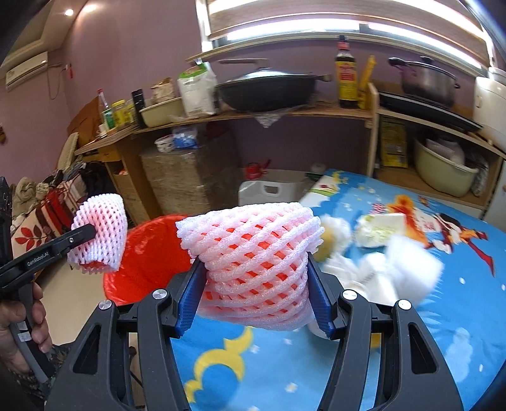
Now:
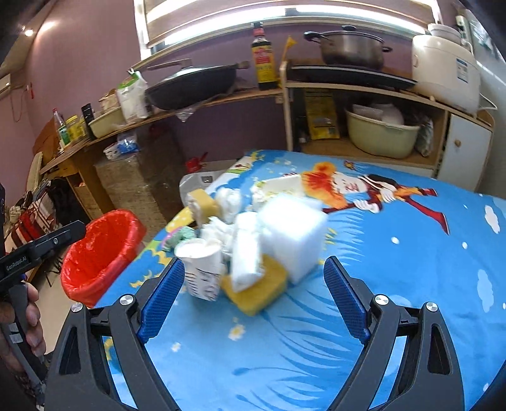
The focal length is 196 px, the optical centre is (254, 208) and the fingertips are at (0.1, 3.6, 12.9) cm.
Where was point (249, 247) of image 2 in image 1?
[389, 291]
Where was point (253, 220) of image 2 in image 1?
[382, 261]
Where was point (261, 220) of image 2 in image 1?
[399, 265]
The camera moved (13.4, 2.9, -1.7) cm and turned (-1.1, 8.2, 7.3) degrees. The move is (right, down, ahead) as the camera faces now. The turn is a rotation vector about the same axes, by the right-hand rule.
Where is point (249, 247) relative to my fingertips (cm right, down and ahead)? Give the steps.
Same point in image 1: (389, 291)
Lens distortion: too large to triangulate
Depth by eye ≈ 19.2 cm
Right of the camera = (x − centre x) × depth / focal length = (249 − 254) × 19.2 / 196 = -0.5 cm
Down from the camera = (y − centre y) × depth / focal length = (247 − 208) × 19.2 / 196 = 3.8 cm
From the fingertips = (right, down, depth) − fingertips = (-0.5, 3.8, 19.2) − (0.1, 3.6, 12.9) = (-0.6, 0.2, 6.3) cm
Is that point where the fingertips would close? no
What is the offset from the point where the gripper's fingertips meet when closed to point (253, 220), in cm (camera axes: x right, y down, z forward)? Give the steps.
Same point in image 1: (382, 261)
Lens distortion: too large to triangulate
Depth by eye ≈ 22.4 cm
Right of the camera = (x − centre x) × depth / focal length = (253 − 254) × 22.4 / 196 = -0.1 cm
Down from the camera = (y − centre y) × depth / focal length = (220 − 208) × 22.4 / 196 = 1.4 cm
From the fingertips = (right, down, depth) − fingertips = (-0.1, 1.4, 22.4) − (0.1, 3.6, 12.9) = (-0.2, -2.2, 9.5) cm
Is that point where the fingertips would close? no
